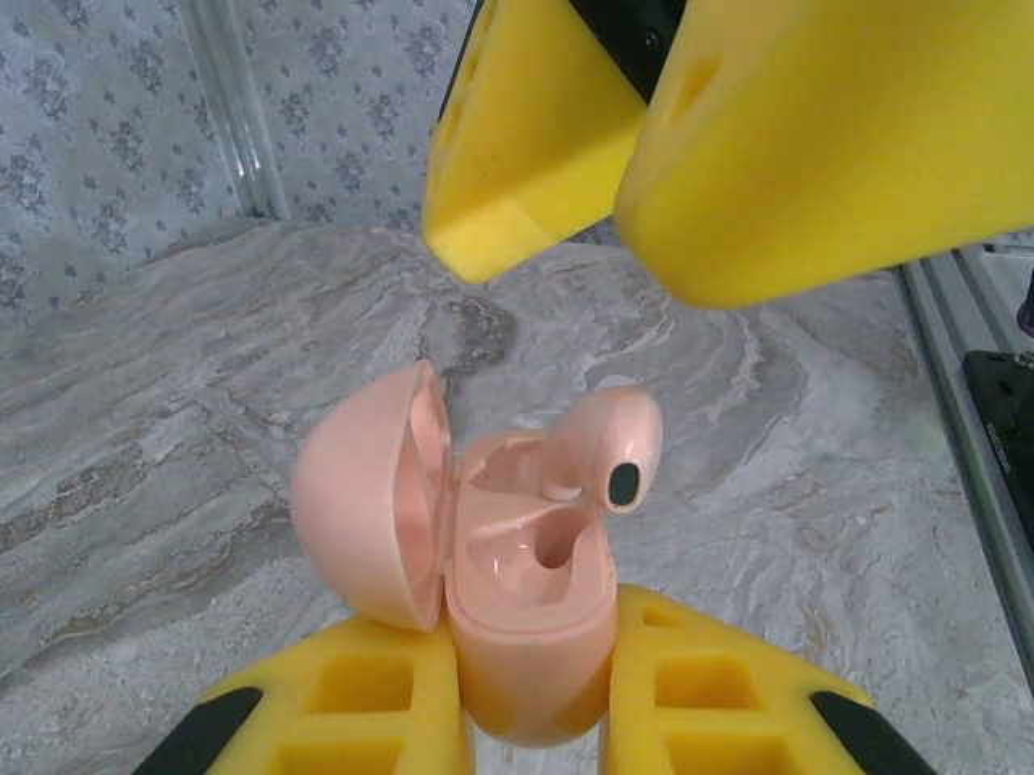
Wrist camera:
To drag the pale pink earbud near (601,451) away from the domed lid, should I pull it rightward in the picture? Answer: yes
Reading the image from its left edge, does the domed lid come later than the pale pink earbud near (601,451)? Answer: no
